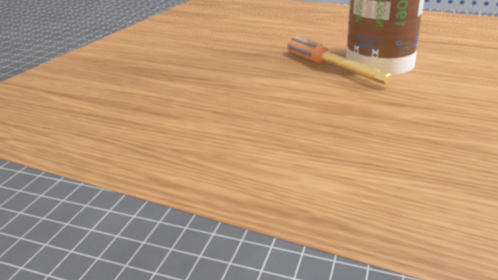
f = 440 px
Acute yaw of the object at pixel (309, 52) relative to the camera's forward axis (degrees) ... 36
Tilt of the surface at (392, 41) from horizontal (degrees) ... 90
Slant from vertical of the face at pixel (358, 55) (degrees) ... 1
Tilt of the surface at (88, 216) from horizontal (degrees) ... 0
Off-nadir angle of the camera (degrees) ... 59
